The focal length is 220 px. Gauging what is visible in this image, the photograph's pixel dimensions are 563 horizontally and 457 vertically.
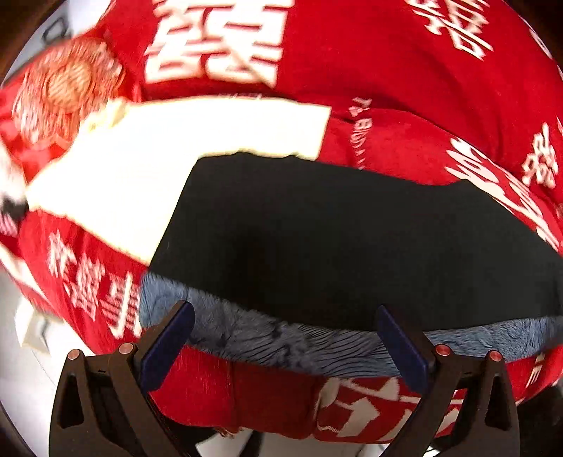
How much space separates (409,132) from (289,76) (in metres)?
0.25

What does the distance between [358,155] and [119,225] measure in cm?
33.8

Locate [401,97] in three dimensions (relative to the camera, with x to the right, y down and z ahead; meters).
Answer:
(0.230, -0.276, 0.313)

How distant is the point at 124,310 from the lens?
5.73 inches

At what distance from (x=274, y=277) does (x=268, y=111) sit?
0.962ft

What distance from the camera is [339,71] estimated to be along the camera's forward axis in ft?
1.02

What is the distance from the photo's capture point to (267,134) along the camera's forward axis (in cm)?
27.5

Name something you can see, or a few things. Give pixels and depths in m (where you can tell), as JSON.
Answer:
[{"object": "orange patterned circle", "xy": [67, 84]}, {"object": "red blanket", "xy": [386, 88], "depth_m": 0.310}, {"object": "folded cream-white garment", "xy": [169, 162], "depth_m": 0.234}]

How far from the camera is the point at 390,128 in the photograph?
13.56 inches

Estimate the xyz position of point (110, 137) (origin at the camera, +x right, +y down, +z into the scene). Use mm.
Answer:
(-316, -185, 270)

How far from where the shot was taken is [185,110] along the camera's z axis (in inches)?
12.18

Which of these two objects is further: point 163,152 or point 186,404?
point 163,152

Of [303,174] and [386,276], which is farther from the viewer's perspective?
[303,174]

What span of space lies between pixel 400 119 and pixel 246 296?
0.42m

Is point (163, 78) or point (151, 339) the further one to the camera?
point (163, 78)

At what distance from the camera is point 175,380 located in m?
0.12

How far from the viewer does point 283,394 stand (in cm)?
12.8

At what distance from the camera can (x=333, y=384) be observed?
133mm
